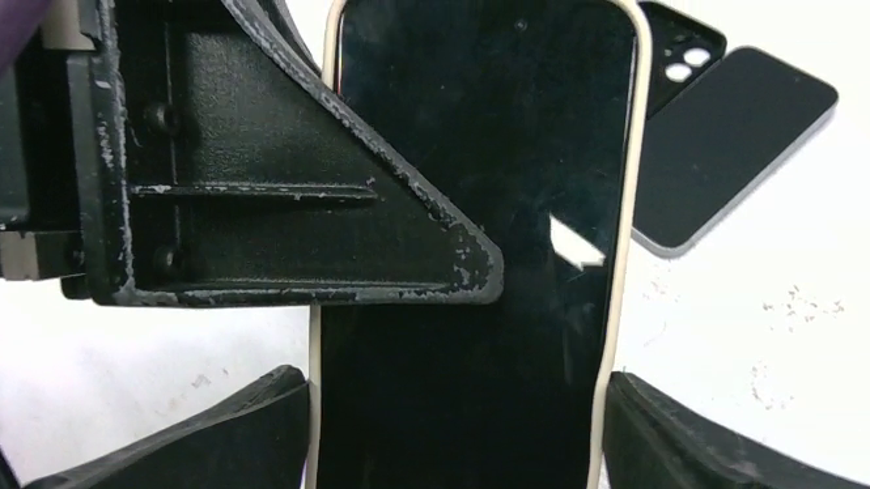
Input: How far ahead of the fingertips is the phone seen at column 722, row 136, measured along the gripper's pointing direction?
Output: 20.4 centimetres
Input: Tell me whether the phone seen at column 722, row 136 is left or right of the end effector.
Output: Right
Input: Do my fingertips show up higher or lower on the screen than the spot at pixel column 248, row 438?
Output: Higher
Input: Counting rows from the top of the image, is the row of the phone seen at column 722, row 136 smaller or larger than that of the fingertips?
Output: Smaller
